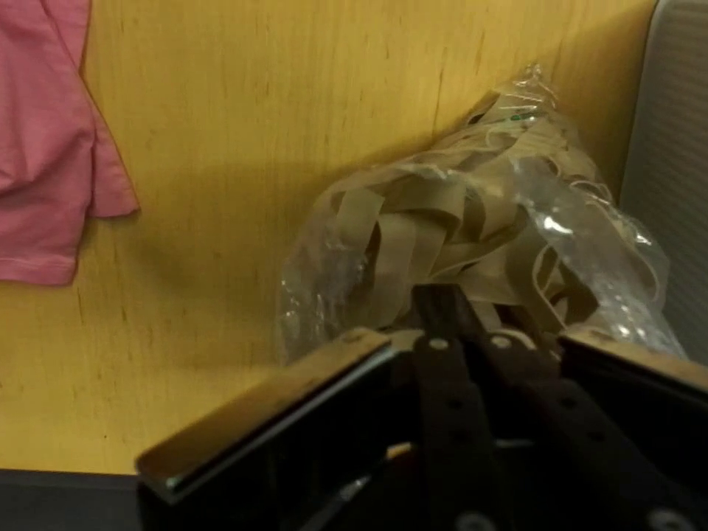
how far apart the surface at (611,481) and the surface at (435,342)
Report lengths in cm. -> 5.3
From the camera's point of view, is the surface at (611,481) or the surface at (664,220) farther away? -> surface at (664,220)
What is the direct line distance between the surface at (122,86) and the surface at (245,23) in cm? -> 8.4
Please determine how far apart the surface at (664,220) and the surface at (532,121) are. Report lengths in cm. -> 8.9
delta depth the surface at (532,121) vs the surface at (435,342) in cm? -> 15.3
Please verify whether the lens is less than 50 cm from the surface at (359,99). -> yes
